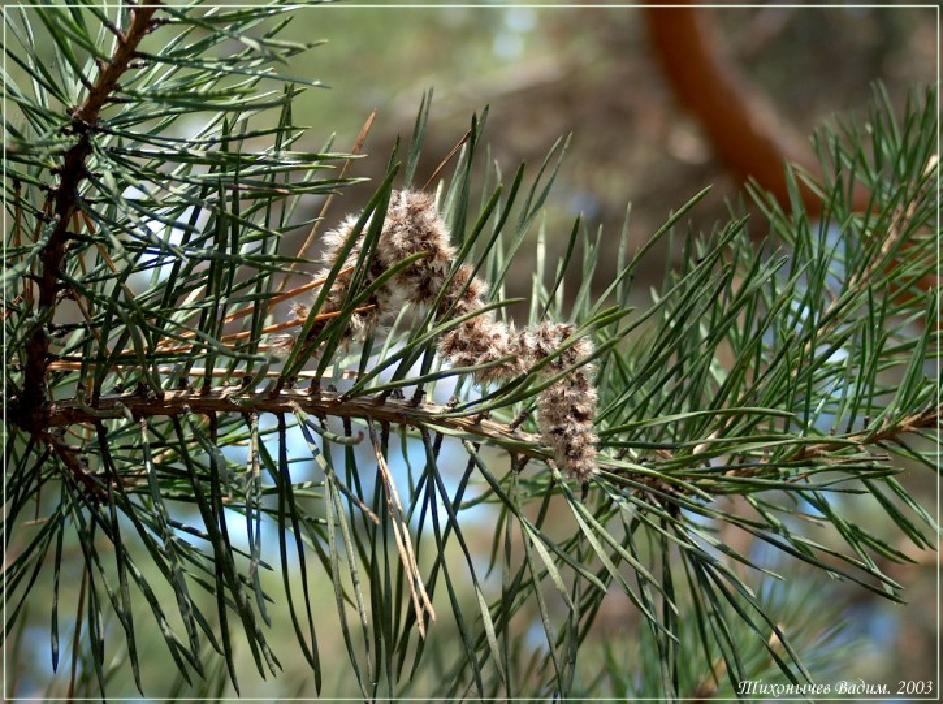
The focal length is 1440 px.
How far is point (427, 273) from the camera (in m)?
0.309
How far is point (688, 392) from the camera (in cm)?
33.5
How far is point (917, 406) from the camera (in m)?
0.349
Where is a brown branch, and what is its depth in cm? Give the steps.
Location: (289, 406)
Endpoints: (55, 402), (539, 441)
Size in the image = √((539 − 55)² + (441 − 402)²) = 486 px
Physical size ≈ 10.3 cm
Distance from the camera = focal length × physical size / size in the image = 1440 × 10.3 / 486 = 30.5 cm
